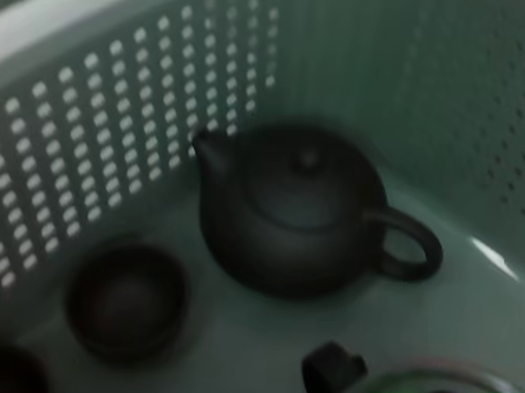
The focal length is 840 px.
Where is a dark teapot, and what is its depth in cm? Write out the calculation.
Position in the image: (297, 215)
Opposite edges: (310, 128), (327, 292)
Apparent size = sqrt((327 - 310)^2 + (292 - 128)^2) = 165 px
True size: about 6.9 cm
Distance from the camera = focal length * true size / apparent size = 840 * 6.9 / 165 = 35.1 cm
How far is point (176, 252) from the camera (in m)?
0.374
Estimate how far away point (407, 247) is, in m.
0.391
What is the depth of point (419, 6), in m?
0.329
